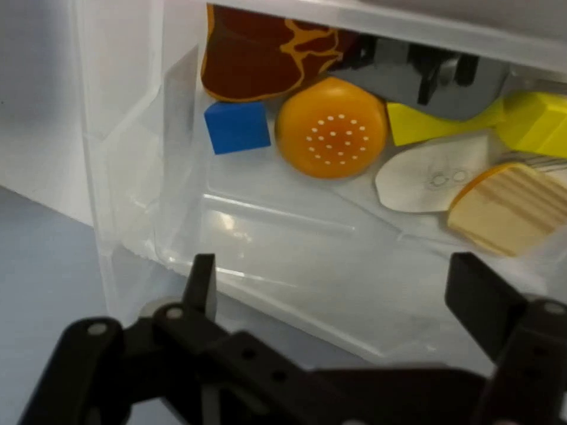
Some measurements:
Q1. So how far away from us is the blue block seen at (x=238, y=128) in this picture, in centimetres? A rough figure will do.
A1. 27 cm

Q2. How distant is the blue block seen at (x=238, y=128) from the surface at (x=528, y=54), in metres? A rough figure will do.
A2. 0.16 m

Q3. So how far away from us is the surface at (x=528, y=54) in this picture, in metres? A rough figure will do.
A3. 0.24 m

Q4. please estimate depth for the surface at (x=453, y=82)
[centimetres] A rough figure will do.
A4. 24 cm

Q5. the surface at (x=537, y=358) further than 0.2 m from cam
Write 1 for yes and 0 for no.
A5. 0

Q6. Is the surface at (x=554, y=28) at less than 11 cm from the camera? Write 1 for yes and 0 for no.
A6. 0

